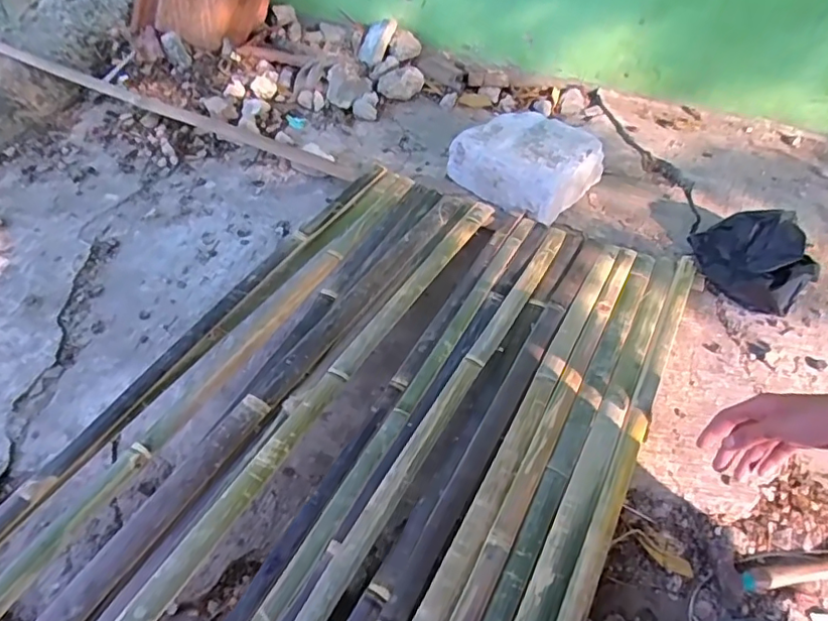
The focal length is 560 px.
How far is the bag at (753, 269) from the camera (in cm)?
88.4
